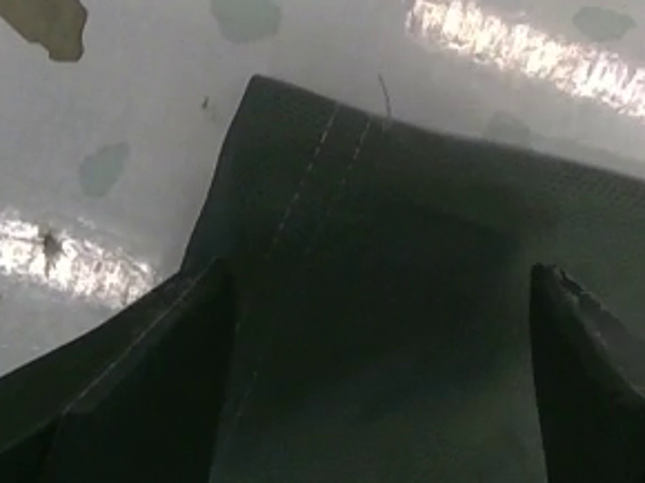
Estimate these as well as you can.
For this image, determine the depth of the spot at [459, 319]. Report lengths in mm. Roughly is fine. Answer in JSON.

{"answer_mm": 163}

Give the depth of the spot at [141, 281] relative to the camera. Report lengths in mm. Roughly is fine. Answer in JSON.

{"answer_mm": 165}

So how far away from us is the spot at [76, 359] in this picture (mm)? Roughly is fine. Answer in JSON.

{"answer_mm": 104}

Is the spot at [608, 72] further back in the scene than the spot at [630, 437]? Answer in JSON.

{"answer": true}

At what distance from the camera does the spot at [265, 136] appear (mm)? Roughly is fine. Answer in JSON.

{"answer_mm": 158}

